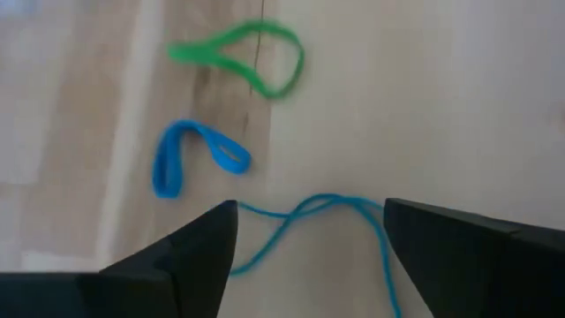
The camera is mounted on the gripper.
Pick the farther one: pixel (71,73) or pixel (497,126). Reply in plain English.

Pixel (71,73), by depth.

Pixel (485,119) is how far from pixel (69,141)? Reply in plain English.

Around 21.3 cm.

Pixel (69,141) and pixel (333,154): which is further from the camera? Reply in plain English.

Pixel (69,141), I'd say.

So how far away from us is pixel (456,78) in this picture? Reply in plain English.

Pixel (456,78) sits about 12.8 cm away.

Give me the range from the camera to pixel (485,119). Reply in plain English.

Estimated at 12.2 cm.

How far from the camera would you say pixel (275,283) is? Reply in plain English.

12.6 cm or so.

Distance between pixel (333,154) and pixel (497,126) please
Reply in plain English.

7.0 cm or so.

